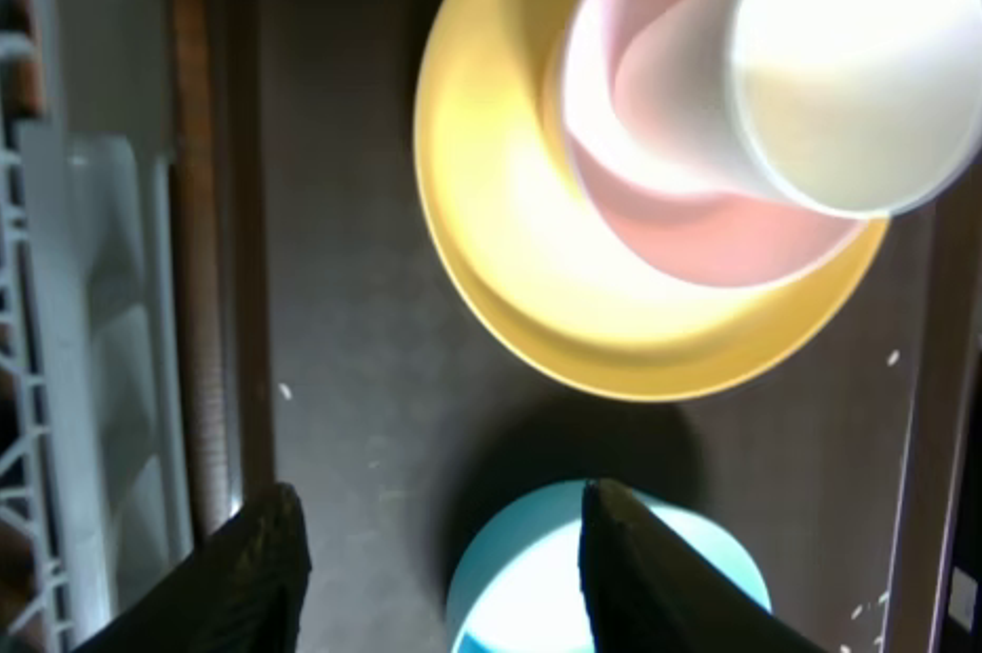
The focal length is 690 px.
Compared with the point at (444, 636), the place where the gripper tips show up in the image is higher.
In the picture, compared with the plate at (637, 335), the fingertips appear lower.
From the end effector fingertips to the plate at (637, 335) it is 0.178 m.
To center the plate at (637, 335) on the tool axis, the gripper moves 0.076 m to the right and 0.061 m down.
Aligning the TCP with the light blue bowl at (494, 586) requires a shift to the right.
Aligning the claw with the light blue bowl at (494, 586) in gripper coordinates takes 0.020 m to the right and 0.116 m down.
